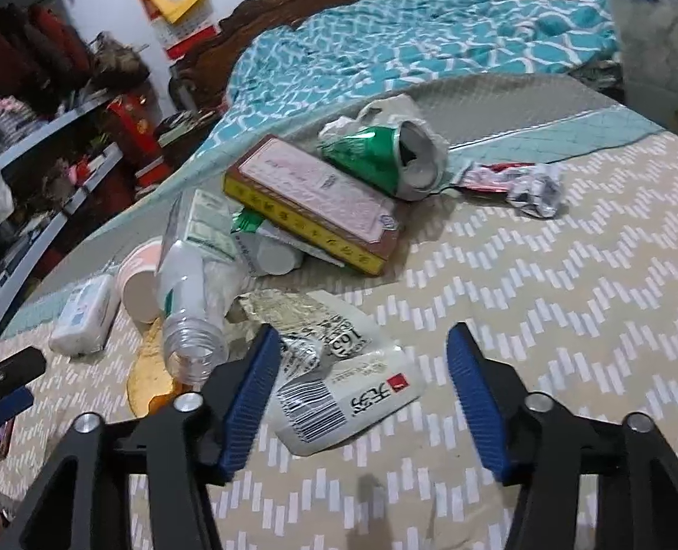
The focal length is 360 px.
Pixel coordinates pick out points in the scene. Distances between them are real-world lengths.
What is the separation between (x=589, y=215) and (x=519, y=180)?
0.067 metres

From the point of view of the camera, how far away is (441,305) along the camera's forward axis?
0.673 feet

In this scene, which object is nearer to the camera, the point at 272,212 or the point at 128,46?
the point at 272,212

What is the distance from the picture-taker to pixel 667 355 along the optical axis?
12.0 centimetres

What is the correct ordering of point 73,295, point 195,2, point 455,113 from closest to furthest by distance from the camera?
point 73,295, point 455,113, point 195,2

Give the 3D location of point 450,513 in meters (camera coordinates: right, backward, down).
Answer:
(0.044, -0.122, 0.100)

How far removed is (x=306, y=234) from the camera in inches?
9.37

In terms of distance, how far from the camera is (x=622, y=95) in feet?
1.488

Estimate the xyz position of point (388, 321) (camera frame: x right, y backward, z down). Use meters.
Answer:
(0.029, -0.213, 0.028)

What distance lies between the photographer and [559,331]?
0.162 meters

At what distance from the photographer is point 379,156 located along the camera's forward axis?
0.773 feet

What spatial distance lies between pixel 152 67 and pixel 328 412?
8.407 ft

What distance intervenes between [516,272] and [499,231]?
0.043 metres

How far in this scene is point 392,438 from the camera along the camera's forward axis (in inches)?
6.26

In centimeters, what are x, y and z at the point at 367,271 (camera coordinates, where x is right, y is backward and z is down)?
(1.9, -24.4, -0.2)

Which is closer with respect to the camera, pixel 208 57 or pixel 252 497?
pixel 252 497

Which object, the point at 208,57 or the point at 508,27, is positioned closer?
the point at 508,27

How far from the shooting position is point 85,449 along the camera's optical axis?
5.6 cm

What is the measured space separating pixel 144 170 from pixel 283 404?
2189 mm

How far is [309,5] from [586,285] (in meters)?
2.395

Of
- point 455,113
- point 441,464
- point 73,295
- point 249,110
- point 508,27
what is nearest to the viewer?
point 441,464

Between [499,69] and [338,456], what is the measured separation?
25.27 inches

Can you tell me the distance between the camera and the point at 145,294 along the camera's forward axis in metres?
0.287
